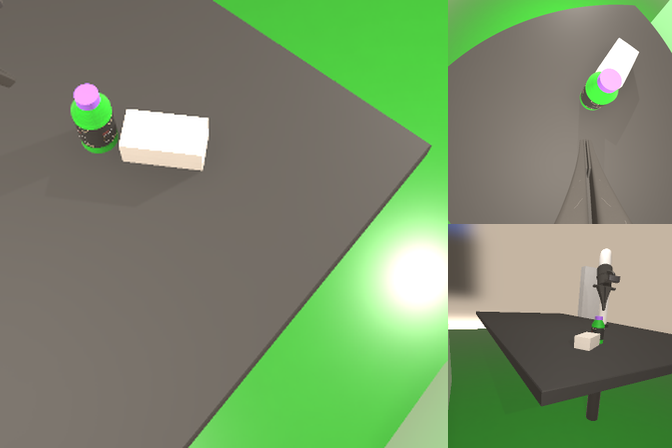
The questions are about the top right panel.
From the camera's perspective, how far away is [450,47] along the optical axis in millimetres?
1065

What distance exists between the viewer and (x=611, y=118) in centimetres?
23.8

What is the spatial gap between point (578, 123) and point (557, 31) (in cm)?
22.8

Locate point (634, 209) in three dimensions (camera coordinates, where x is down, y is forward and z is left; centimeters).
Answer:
(25.2, 20.7, -18.0)

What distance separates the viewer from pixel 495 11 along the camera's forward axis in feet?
3.652

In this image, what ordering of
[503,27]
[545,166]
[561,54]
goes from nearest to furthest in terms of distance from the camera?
[545,166], [561,54], [503,27]

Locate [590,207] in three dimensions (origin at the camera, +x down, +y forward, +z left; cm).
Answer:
(21.3, 21.3, -6.1)

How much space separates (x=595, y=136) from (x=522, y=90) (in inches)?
6.85

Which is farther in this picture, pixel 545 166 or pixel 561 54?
pixel 561 54

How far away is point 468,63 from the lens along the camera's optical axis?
0.854 feet

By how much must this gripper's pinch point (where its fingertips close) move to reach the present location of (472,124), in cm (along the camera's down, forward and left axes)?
(-0.1, 12.9, 22.4)

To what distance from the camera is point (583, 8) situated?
28.0 centimetres

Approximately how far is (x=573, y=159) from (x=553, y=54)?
0.731ft

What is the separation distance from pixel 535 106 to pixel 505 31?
0.763 ft

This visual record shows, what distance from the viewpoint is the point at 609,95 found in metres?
0.158

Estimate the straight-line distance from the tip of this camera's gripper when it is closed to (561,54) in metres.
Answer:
0.218

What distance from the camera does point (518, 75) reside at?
252 millimetres

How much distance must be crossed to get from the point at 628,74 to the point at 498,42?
0.338m

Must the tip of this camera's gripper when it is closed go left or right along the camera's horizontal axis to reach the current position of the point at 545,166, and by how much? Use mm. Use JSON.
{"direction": "left", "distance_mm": 53}

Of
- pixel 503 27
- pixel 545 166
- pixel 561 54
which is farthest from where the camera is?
pixel 503 27

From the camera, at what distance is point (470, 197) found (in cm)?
21.6

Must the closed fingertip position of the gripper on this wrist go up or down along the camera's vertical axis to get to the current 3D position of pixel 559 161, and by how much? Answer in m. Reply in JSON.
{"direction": "down", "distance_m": 0.066}

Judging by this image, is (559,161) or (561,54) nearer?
(559,161)

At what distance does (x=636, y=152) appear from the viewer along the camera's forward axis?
22.8cm

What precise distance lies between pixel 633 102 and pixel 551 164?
21.8 centimetres

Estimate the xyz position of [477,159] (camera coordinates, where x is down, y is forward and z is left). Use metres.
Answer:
(0.106, 0.230, 0.192)
